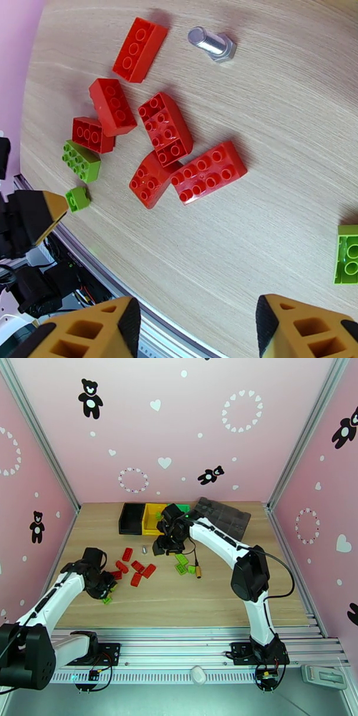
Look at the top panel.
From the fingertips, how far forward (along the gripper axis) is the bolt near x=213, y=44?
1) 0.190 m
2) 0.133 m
2
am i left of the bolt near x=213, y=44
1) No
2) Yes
2
